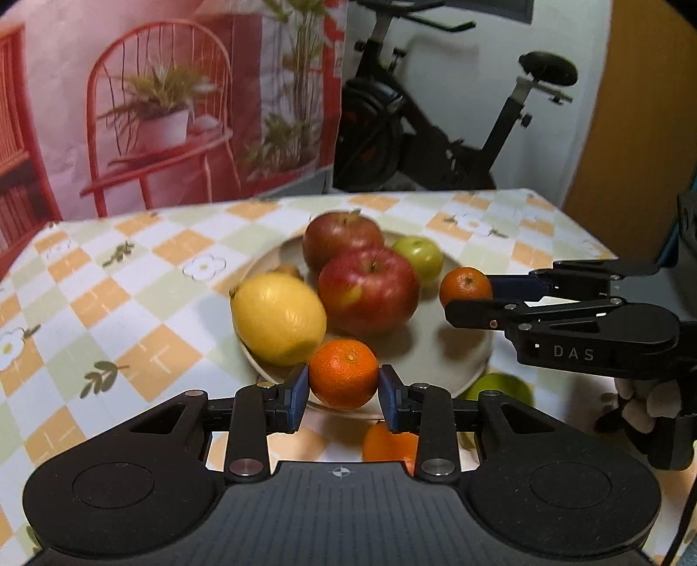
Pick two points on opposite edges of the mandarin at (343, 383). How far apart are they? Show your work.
Actual size ≈ 3.4 cm
Edge pixels: (343, 338), (343, 410)
Size in pixels = 410 − 338 = 72 px
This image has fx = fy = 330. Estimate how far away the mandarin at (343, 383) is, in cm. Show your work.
Depth = focal length × actual size ÷ size in pixels = 330 × 3.4 ÷ 72 = 15.6 cm
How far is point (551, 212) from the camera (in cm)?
46.0
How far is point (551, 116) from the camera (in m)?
0.96
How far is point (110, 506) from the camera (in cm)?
4.0
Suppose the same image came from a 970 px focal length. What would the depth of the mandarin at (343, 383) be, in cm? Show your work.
Depth = focal length × actual size ÷ size in pixels = 970 × 3.4 ÷ 72 = 45.8 cm
